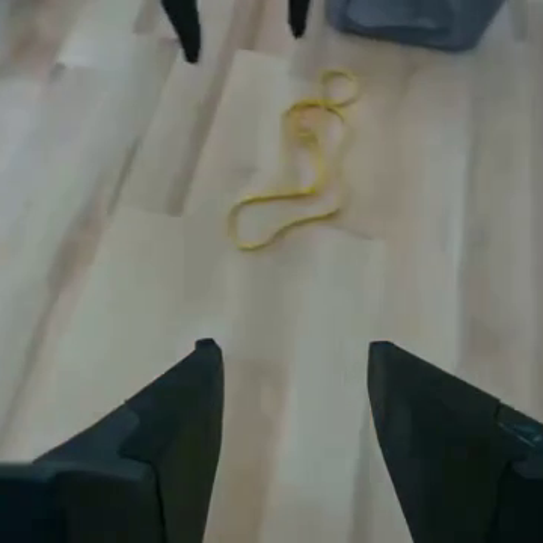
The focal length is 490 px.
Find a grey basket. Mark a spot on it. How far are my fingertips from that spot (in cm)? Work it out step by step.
Where the fingertips would meet: pixel (298, 361), depth ≈ 11.0 cm
Grey basket: pixel (445, 24), depth ≈ 35.6 cm
Ahead = object depth - fingertip depth = 35.6 - 11.0 = 24.6 cm
Right of the fingertips ≈ 13.1 cm
Down from the fingertips ≈ -20.4 cm
Total distance = sqrt(ahead^2 + right^2 + down^2) = sqrt(24.6^2 + 13.1^2 + (-20.4)^2) = 34.5 cm
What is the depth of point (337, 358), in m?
0.275
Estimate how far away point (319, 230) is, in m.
0.309
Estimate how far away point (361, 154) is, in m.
0.334
